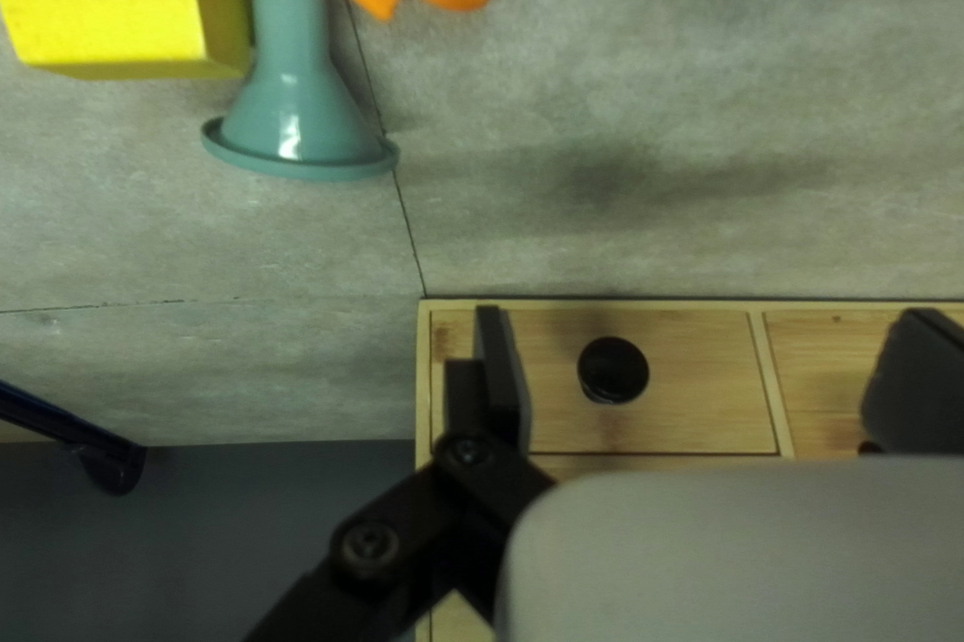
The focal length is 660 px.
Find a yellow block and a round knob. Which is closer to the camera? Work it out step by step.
Yellow block: at (114, 23), depth ≈ 13.0 cm
Round knob: at (613, 370), depth ≈ 28.7 cm
Comparison: 13.0 < 28.7
Closer: yellow block
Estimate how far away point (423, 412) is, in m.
0.301
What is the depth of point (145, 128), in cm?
21.6
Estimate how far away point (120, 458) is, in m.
0.596
